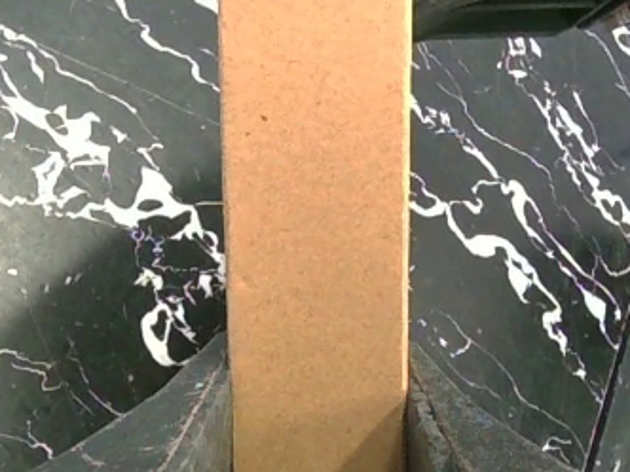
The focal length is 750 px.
[request] What's the camera depth reading for the spot at 179,19? Tell me briefly.
[reply] Close to 12.3 in.
[request] Which is the more faraway one, the spot at 308,268 or the spot at 8,309? Tell me briefly.
[reply] The spot at 8,309 is further.
[request] How far would I have to move to get from the spot at 308,268 to the spot at 8,309 in a straight line? Tell me briefly.
[reply] Roughly 6.1 in.
[request] Okay, how far behind the spot at 327,167 does the spot at 581,38 sit? Tell me briefly.
[reply] About 15.4 in further away.
[request] What's the range from the camera to the spot at 262,309? Tell me briefly.
[reply] It's about 4.6 in away.
[request] Depth estimate for the spot at 315,289, please. Tell me briefly.
[reply] 4.5 in.
[request] Tell me the distance between the spot at 315,289 and the spot at 179,19. Tell me briefly.
[reply] Best guess: 9.0 in.
